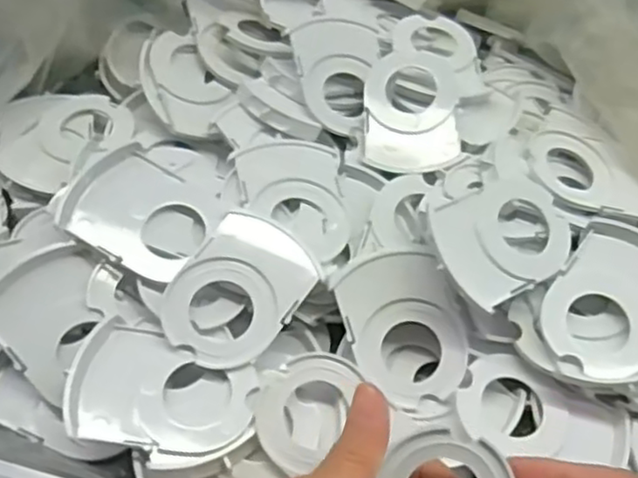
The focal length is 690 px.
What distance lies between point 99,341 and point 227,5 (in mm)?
261

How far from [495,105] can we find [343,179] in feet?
0.354

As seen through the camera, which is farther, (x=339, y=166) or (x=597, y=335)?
(x=339, y=166)

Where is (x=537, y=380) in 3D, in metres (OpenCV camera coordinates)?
(0.105, 0.068, 0.328)

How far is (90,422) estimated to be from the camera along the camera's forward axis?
29.7 centimetres

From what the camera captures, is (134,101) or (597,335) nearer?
(597,335)

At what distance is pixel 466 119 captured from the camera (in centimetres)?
40.6

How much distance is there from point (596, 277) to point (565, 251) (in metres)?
0.019

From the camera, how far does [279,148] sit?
380mm

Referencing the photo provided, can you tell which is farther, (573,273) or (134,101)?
(134,101)

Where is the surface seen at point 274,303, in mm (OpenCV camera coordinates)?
(-21, 30, 326)

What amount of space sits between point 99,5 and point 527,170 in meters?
0.272

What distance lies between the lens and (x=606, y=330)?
32.2 centimetres

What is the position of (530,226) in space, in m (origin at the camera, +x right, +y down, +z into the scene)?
(0.107, -0.006, 0.346)

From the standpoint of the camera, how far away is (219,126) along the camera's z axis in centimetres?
39.8

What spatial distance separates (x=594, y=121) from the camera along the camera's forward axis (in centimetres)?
41.0

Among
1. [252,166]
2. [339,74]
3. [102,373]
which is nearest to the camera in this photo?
[102,373]

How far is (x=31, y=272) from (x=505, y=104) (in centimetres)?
27.6

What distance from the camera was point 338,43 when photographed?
41.2 centimetres

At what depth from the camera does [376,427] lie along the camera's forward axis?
0.252 m

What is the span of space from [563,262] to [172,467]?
20.5cm

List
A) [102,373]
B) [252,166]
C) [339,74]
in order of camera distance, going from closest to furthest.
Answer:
1. [102,373]
2. [252,166]
3. [339,74]

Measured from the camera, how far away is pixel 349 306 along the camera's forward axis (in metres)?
0.336
